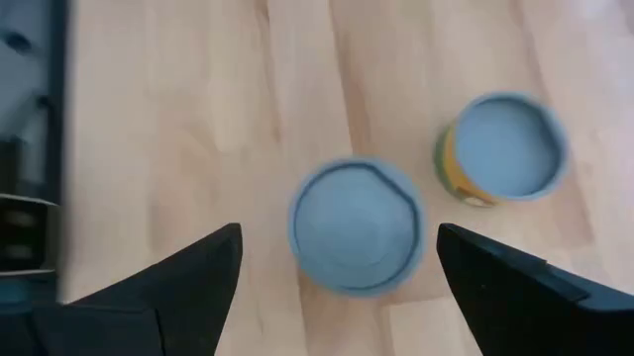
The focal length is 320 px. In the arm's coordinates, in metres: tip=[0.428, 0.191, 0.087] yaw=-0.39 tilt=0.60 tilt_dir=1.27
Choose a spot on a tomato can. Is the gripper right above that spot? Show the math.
Tomato can: pixel (505, 148)
Spot straight below the gripper: (342, 241)
Offset right in the picture ≈ 0.096 m
Offset up in the picture ≈ 0.053 m
Picture right, in the arm's axes = (cos(yaw), sin(yaw)) = (cos(-0.39), sin(-0.39)) = (0.925, -0.380)
Picture up, in the arm's axes = (-sin(yaw), cos(yaw)) = (0.380, 0.925)
Move = offset right × picture right + offset up × picture up = 0.096 × (0.925, -0.380) + 0.053 × (0.380, 0.925) = (0.109, 0.013) m
New position = tip + move = (0.428, 0.191) + (0.109, 0.013) = (0.537, 0.204) m
Distance to move = √(0.109² + 0.013²) = 0.110 m
Lined up (within 0.02 m)? 0.110 ≥ 0.02, so no
